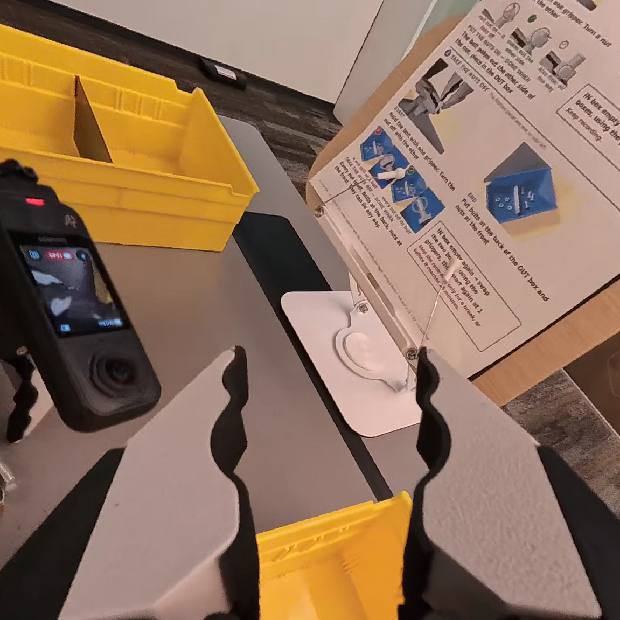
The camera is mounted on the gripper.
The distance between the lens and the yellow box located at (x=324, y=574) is 13.4 inches.
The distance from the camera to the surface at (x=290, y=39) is 127.9 inches.
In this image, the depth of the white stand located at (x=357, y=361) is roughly 21.5 inches.
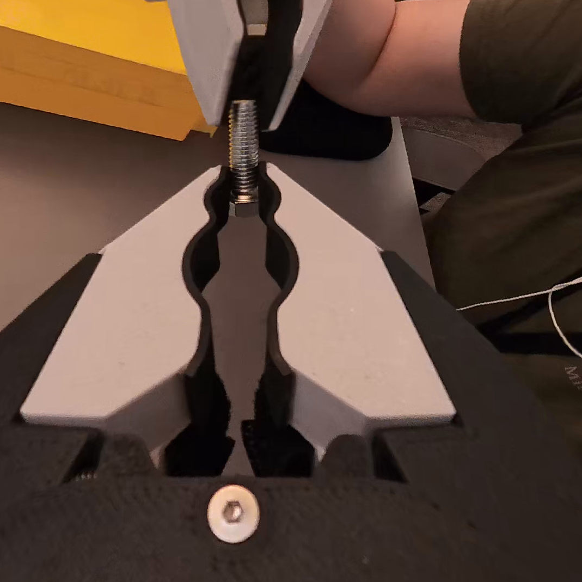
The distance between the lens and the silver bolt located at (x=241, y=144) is 5.2 inches.
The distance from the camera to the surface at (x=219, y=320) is 13.3 inches.
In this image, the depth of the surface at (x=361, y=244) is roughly 3.9 inches.
